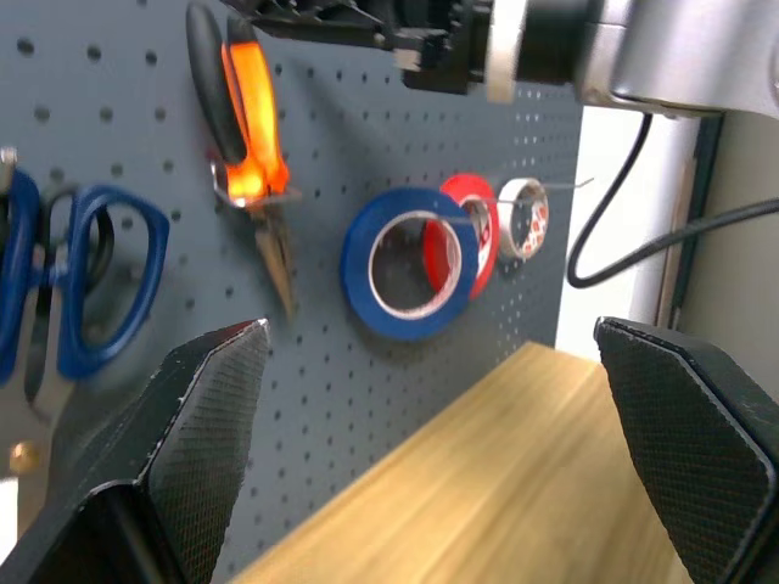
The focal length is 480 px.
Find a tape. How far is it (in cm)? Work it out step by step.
Pixel: (398, 206)
Endpoints: (403, 340), (413, 189)
Size in the image = √((413 - 403)² + (340 - 189)²) = 151 px
Physical size ≈ 11.6 cm
Distance from the camera = focal length × physical size / size in the image = 480 × 11.6 / 151 = 36.9 cm
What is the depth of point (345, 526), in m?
0.380
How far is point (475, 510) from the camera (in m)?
0.394
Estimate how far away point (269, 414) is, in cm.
33.4
